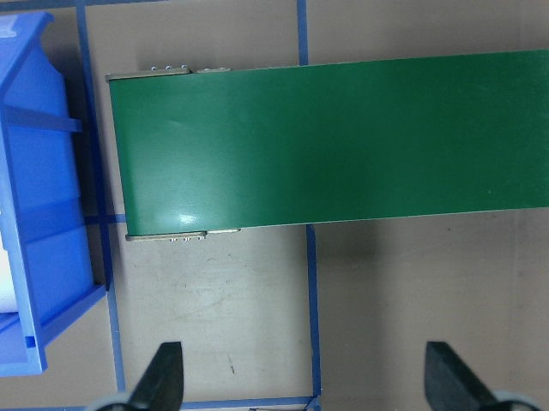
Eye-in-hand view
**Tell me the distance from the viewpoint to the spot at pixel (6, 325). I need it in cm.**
Its depth is about 41.6 centimeters.

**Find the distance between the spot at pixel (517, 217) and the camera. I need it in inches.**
Roughly 18.1 inches.

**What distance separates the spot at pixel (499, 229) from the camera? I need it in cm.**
That's 46.3 centimeters.

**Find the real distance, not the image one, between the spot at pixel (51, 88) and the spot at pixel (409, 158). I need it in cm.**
~36.7 centimeters

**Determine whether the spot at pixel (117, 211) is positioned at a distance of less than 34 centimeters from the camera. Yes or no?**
No.

